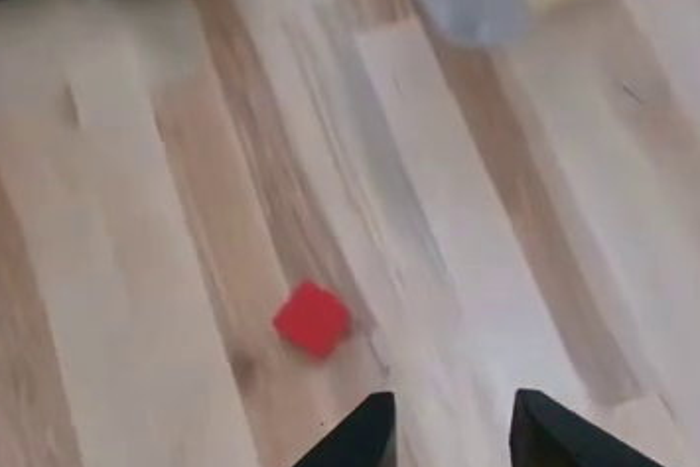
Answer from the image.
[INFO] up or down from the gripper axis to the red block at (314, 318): down
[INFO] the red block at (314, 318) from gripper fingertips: 22.9 cm
